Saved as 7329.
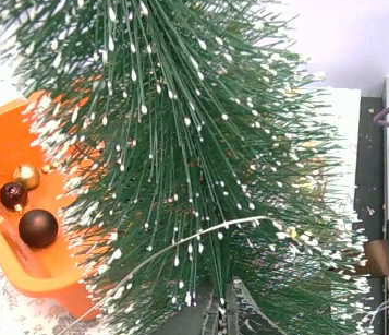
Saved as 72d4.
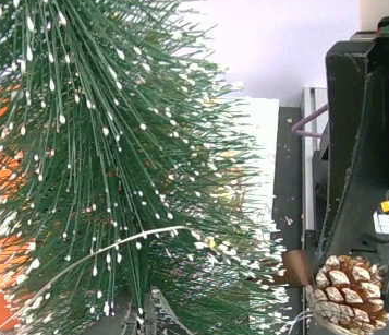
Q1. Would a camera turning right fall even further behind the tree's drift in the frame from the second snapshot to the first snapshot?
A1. No.

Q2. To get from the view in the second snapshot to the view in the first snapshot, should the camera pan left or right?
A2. Left.

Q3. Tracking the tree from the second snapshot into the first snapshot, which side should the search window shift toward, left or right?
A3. Right.

